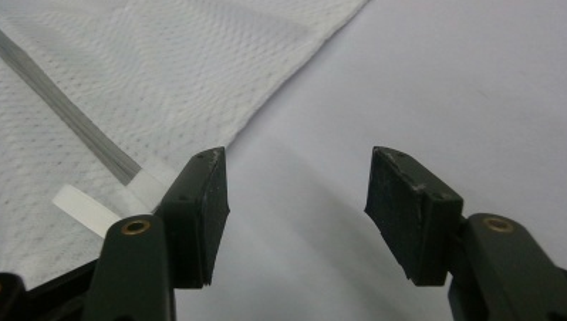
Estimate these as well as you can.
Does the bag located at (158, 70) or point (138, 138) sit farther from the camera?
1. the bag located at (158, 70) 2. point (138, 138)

1. the bag located at (158, 70)

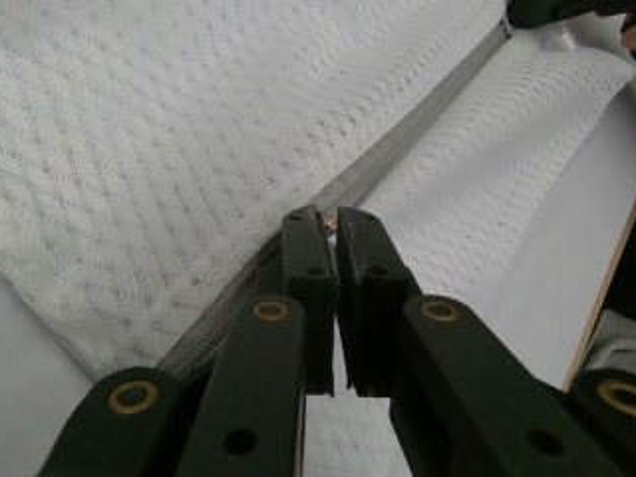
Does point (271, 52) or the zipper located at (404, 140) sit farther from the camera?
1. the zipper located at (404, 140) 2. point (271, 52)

1. the zipper located at (404, 140)

